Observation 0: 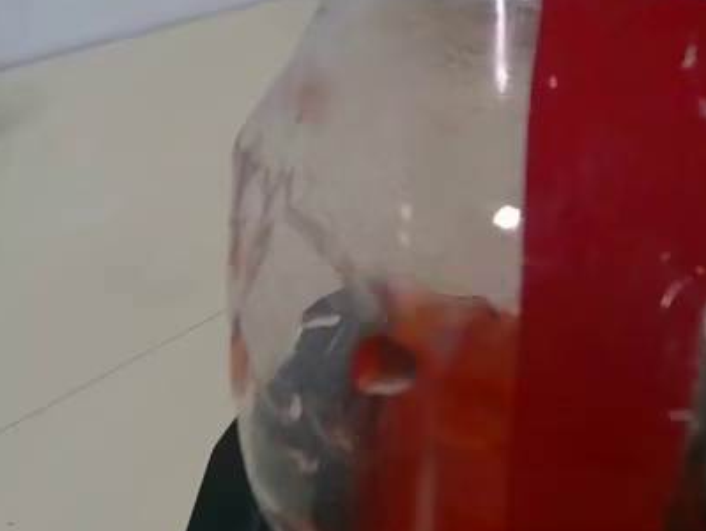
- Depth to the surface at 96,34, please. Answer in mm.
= 588
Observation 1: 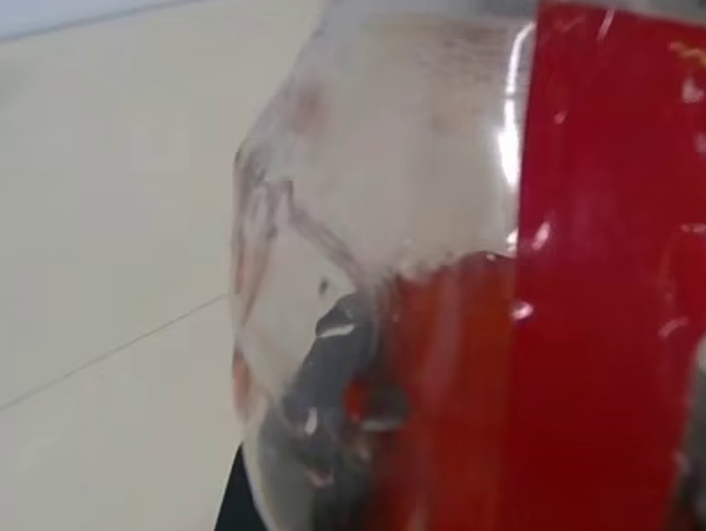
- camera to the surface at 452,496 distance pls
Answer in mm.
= 66
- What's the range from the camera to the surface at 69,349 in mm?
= 251
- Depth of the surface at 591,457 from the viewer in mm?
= 125
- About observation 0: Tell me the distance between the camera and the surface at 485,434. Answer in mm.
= 104
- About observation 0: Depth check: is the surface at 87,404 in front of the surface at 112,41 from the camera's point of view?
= Yes.
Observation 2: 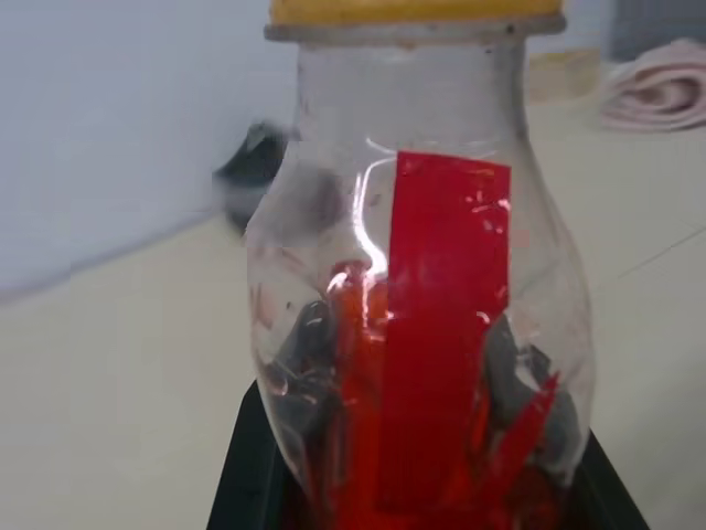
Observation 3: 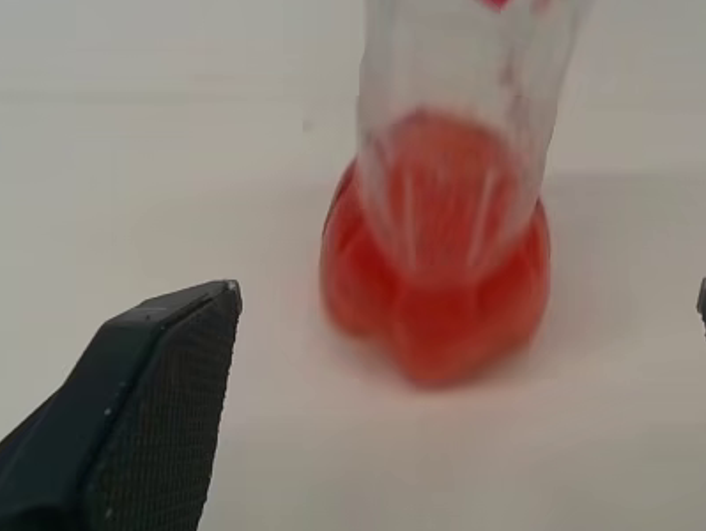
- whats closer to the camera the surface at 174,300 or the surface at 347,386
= surface at 174,300
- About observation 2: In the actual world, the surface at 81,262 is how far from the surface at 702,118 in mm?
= 695
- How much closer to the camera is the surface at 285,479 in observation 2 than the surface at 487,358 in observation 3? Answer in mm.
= 111
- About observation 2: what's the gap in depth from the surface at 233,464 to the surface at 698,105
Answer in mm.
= 399
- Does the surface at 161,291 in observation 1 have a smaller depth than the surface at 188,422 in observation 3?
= No.
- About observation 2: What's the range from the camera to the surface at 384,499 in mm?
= 68
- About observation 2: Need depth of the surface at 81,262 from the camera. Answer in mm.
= 463
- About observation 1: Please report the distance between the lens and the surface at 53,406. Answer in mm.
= 230
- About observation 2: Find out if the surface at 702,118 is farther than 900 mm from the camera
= No.
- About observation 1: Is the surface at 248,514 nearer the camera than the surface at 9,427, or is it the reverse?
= surface at 248,514
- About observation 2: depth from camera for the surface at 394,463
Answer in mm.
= 69
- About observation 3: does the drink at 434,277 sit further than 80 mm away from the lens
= Yes.
